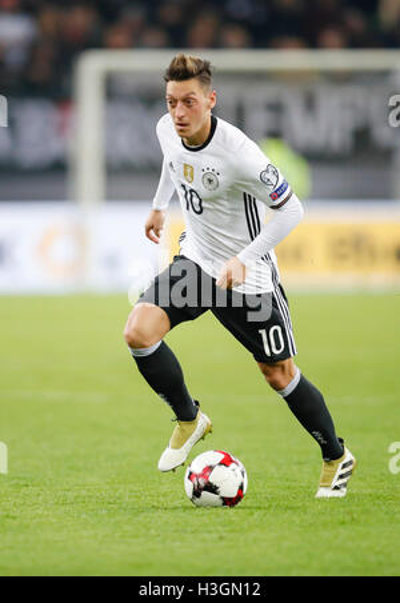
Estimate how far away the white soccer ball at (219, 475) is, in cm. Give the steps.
Endpoints: (183, 478), (247, 478)
Physical span ≈ 30.2 cm
Apparent span = 247 - 183 = 64 px
Focal length ≈ 2300 px
Distance = focal length · physical span / apparent span = 2300 · 30.2 / 64 = 1085.3 cm
